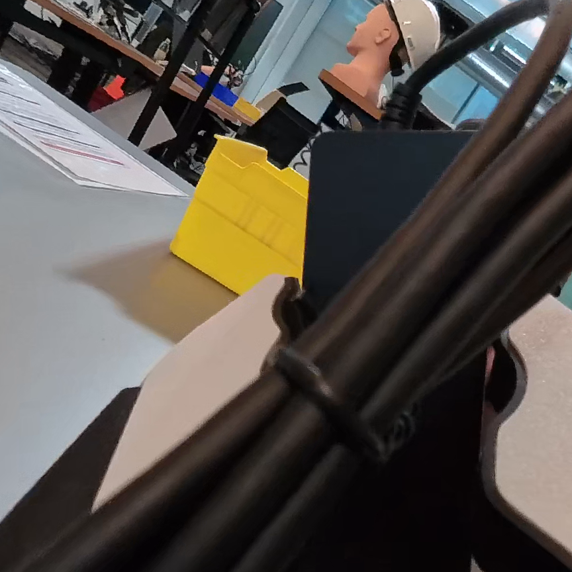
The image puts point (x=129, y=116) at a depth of 334.6 cm.
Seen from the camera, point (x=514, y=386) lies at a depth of 8.7 cm.
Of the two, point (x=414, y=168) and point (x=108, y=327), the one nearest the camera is point (x=414, y=168).
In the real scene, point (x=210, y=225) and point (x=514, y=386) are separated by 39.1 cm, point to point.
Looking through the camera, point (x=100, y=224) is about 45.0 cm away.
